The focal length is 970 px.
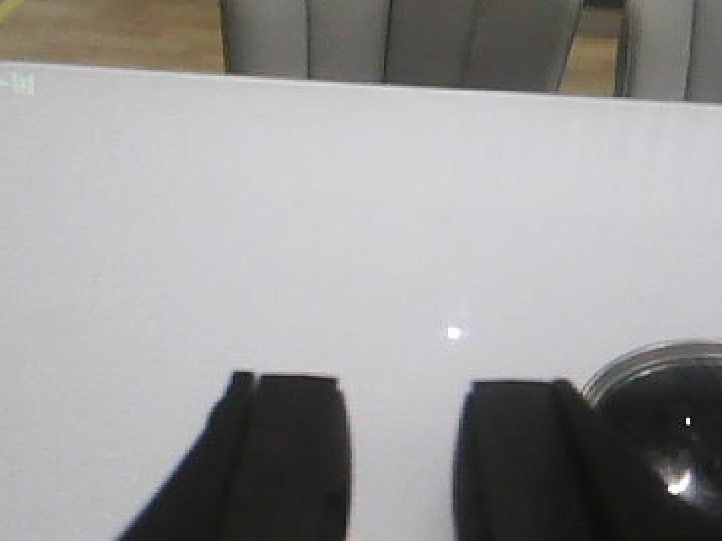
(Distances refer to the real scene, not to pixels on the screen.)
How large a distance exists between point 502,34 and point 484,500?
127.5 centimetres

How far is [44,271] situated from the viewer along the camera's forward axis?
624 mm

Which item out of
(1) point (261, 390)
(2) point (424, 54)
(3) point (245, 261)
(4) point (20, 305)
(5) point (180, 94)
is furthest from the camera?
(2) point (424, 54)

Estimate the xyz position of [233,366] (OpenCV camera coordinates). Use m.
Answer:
(-0.071, 0.054, 0.556)

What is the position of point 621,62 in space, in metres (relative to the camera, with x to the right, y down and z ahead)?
(0.346, -0.276, 1.271)

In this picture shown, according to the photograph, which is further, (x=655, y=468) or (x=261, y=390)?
(x=655, y=468)

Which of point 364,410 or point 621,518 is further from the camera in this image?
point 364,410

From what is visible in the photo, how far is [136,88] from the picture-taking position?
87.2 cm

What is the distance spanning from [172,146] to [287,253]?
0.596 feet

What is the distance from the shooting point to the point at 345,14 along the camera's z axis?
4.421ft

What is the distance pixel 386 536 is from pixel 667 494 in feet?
1.225

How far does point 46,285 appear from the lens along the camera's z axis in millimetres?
612

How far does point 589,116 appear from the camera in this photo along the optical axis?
0.887 metres

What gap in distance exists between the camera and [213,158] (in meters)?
0.772

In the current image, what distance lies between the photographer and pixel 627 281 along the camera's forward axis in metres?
0.654

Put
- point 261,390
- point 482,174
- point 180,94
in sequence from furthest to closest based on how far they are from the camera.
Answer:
point 180,94 > point 482,174 > point 261,390

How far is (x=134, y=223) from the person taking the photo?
0.682 meters

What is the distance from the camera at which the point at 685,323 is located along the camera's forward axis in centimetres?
61.7

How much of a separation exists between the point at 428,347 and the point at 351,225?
0.148m

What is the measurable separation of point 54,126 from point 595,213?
436 millimetres

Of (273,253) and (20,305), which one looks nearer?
(20,305)

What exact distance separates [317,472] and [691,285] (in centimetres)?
60.3

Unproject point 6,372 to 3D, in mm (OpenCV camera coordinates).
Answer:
(-190, 54, 542)
